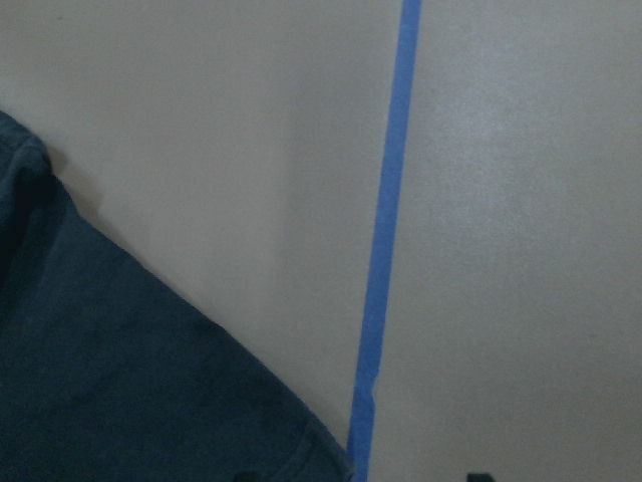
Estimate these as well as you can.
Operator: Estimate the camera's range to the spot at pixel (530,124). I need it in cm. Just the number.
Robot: 22
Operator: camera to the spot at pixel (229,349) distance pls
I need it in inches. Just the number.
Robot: 8
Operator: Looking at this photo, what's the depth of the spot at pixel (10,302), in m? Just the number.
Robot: 0.22
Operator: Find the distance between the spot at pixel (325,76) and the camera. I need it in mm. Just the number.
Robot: 248
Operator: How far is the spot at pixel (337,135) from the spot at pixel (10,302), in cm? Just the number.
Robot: 18
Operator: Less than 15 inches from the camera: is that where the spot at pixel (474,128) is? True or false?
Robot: true
